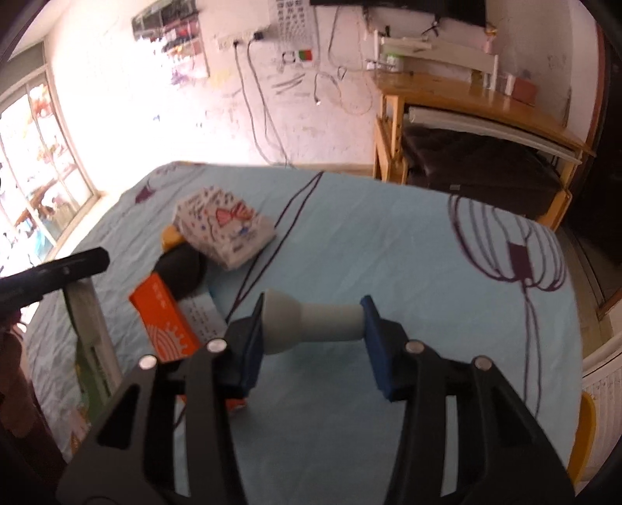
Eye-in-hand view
Q: Distance from camera: which is greater, the spot at <305, 72> or the spot at <360, 417>?
A: The spot at <305, 72>.
Q: What's the range from the camera to the spot at <217, 60> (centimeters)?
A: ~106.3 cm.
Q: Roughly how much farther back than the spot at <409, 302> is the spot at <453, 171> (centimeters)?
A: ~61.4 cm.
Q: From the camera's point of view, how much farther is the spot at <120, 248> than the spot at <486, 344> (centimeters)?
A: ~9.2 cm.
